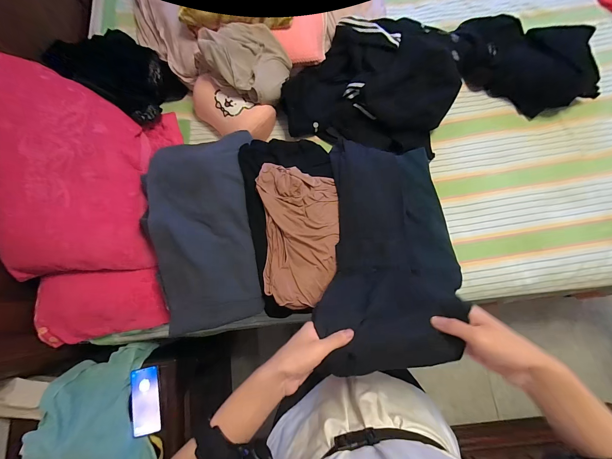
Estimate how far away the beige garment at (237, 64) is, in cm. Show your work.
Edge pixels: (195, 63), (292, 63)
True span across the line of sight ≈ 28.9 cm
Apparent span = 292 - 195 = 97 px
Focal length ≈ 270 px
Distance from the camera = focal length * true span / apparent span = 270 * 28.9 / 97 = 80.4 cm
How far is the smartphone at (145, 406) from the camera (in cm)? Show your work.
Edge pixels: (143, 368), (147, 435)
True span across the line of sight ≈ 17.7 cm
Apparent span = sqrt((147 - 143)^2 + (435 - 368)^2) = 67 px
Distance from the camera = focal length * true span / apparent span = 270 * 17.7 / 67 = 71.3 cm
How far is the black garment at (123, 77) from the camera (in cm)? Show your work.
Edge pixels: (48, 46), (161, 116)
True span across the line of sight ≈ 42.8 cm
Apparent span = sqrt((161 - 48)^2 + (116 - 46)^2) = 133 px
Distance from the camera = focal length * true span / apparent span = 270 * 42.8 / 133 = 86.9 cm
